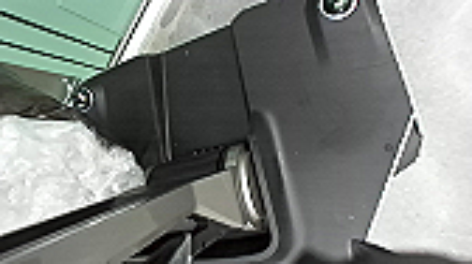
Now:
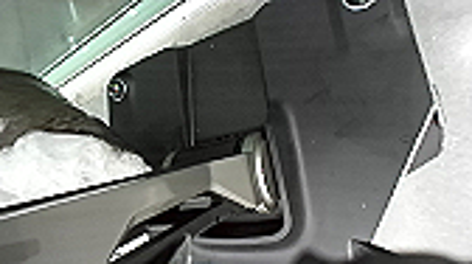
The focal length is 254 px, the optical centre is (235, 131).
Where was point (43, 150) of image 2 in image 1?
[22, 136]
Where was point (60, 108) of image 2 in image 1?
[37, 97]
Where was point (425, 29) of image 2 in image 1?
[396, 33]
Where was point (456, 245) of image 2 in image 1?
[441, 235]
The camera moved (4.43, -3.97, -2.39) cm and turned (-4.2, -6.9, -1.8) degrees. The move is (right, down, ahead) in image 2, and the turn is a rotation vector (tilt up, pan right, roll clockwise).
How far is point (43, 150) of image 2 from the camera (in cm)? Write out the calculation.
Match in image 1: (22, 136)
Lens distortion: small
Corrected for the turn = (22, 136) rotated by (4.2, 6.9, 1.8) degrees = (69, 112)
Shift in y = 112 - 150 = -38 px
Pixels from centre = 112 - 131 = -19 px
Depth = (focal length * move down - pixels from centre * move ahead) / shift = (254 * (-3.97) - (-19) * (-2.39)) / (-38) = (-1008.38 - 45.41) / (-38) = -1053.79 / (-38) = 27.7 cm
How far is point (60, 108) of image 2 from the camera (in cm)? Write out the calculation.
Match in image 1: (37, 97)
Lens distortion: small
Corrected for the turn = (37, 97) rotated by (4.2, 6.9, 1.8) degrees = (81, 76)
Shift in y = 76 - 108 = -32 px
Pixels from centre = 76 - 131 = -55 px
Depth = (focal length * move down - pixels from centre * move ahead) / shift = (254 * (-3.97) - (-55) * (-2.39)) / (-32) = (-1008.38 - 131.45) / (-32) = -1139.83 / (-32) = 35.6 cm
